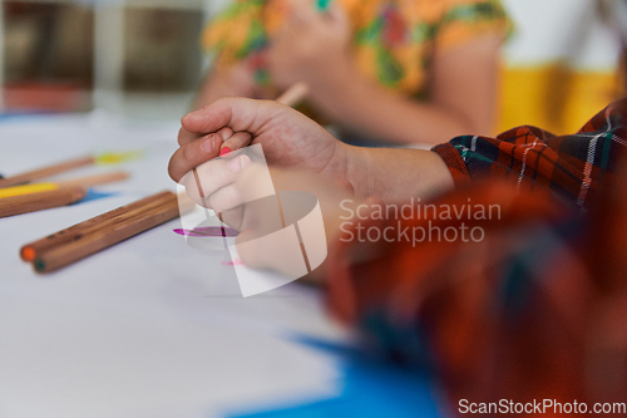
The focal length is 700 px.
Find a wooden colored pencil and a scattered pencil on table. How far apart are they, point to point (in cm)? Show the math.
Wooden colored pencil: at (105, 237), depth ≈ 41.9 cm
Scattered pencil on table: at (103, 231), depth ≈ 42.0 cm
Offset in the image plane ≈ 0.4 cm
Depth offset = 42.0 − 41.9 = 0.1 cm
Straight-line distance = √(offset in the image plane² + depth offset²) = √(0.4² + 0.1²) = 0.4 cm
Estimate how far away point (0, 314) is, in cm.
35.5
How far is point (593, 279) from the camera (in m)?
0.327
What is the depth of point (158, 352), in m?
0.336
